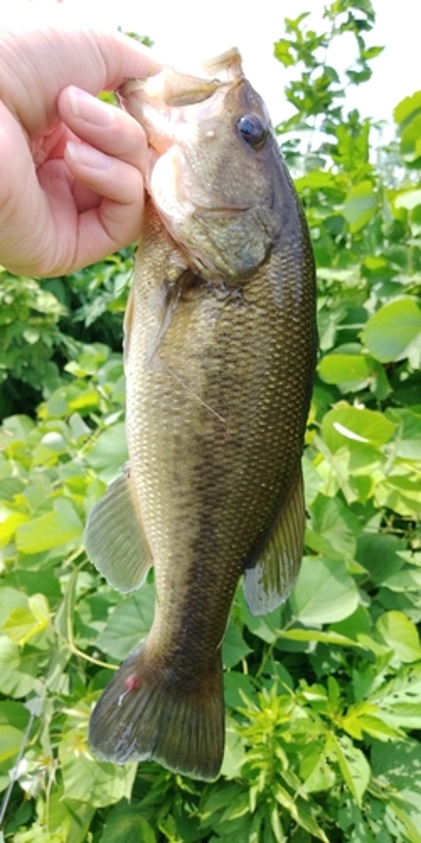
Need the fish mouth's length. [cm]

4.8 centimetres

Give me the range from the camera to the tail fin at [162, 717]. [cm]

45.6 centimetres

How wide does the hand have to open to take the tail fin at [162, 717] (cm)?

5.5 centimetres

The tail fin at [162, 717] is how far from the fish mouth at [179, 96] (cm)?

26.0 centimetres

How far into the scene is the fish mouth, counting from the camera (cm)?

43.6 centimetres

